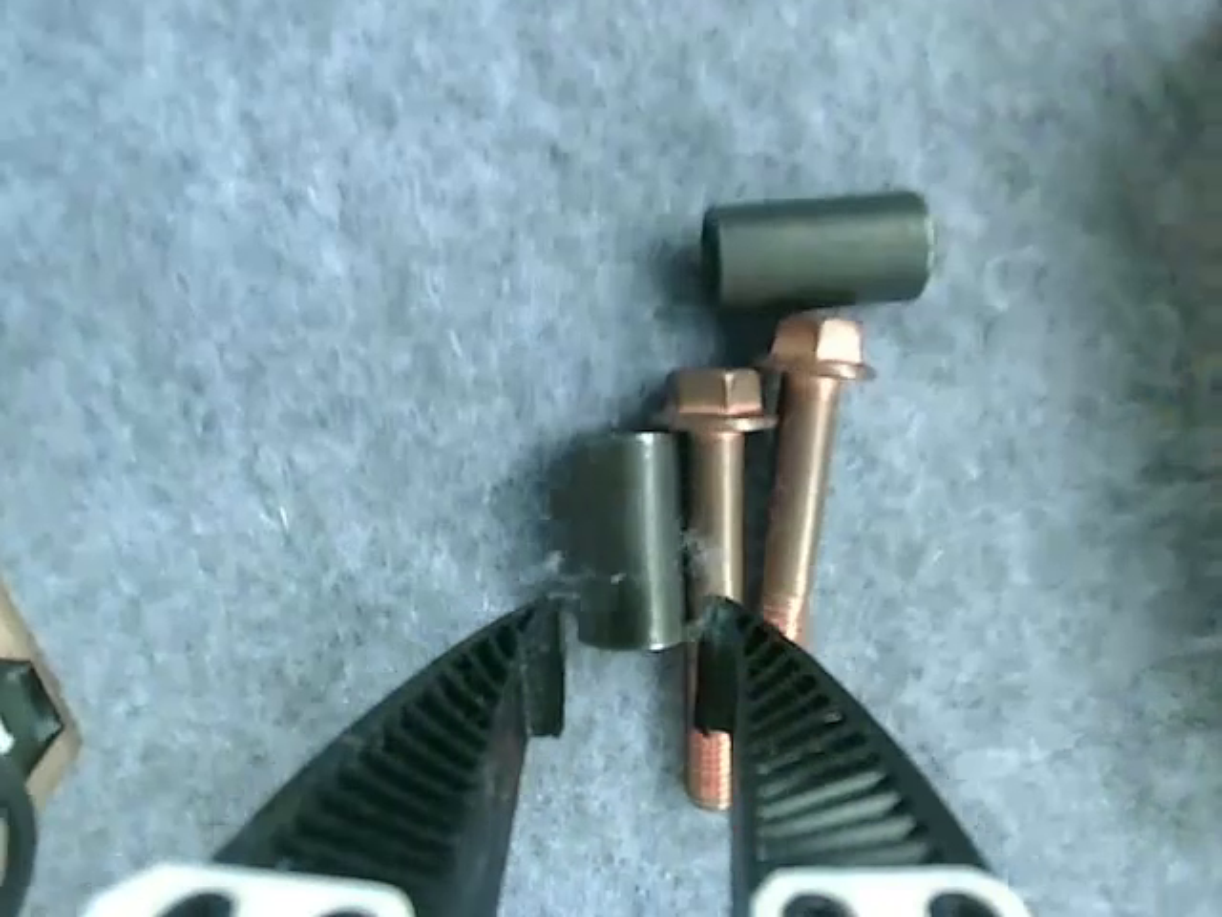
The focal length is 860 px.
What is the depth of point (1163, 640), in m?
0.15
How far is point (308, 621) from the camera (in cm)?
14.7
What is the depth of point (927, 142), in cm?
14.8
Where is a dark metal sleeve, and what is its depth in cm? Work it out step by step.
Pixel: (833, 249)
Edges: (703, 259), (933, 244)
Apparent span = √((933 − 703)² + (259 − 244)²) = 230 px
True span ≈ 3.6 cm
Distance = focal length × true span ÷ apparent span = 860 × 3.6 ÷ 230 = 13.5 cm
